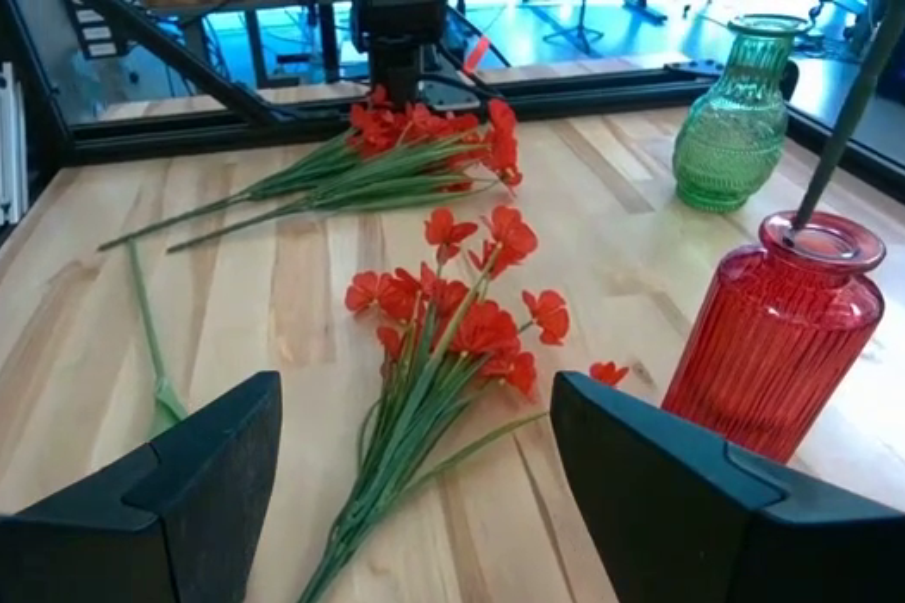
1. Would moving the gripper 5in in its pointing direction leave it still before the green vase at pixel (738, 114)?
yes
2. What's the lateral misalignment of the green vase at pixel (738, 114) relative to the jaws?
From here, 248mm to the right.
